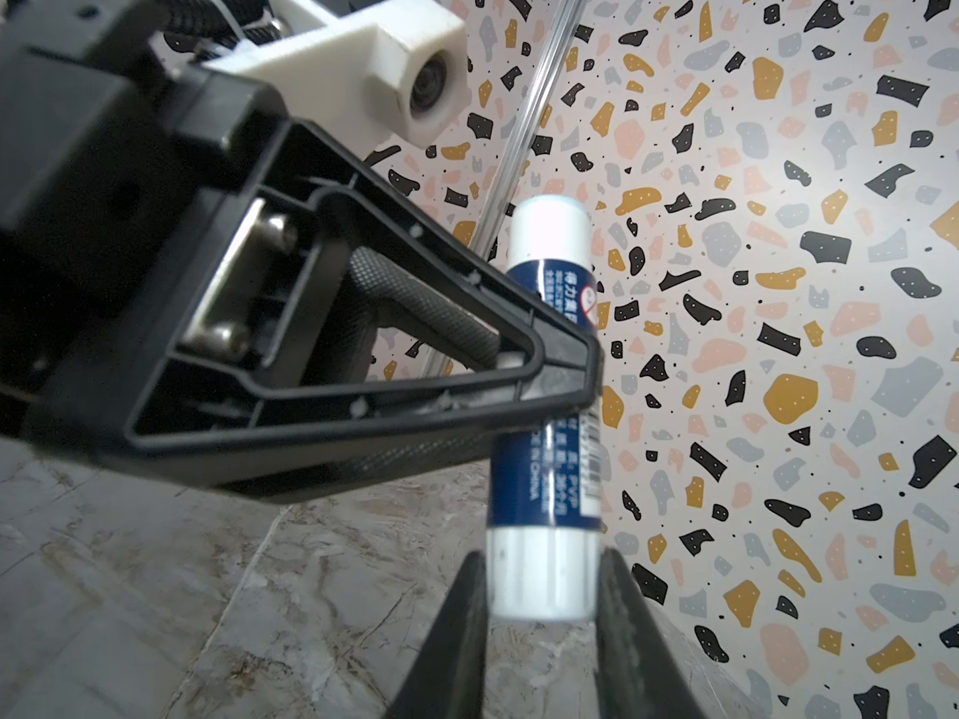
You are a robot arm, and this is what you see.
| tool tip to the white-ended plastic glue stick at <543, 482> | 0.02 meters. |
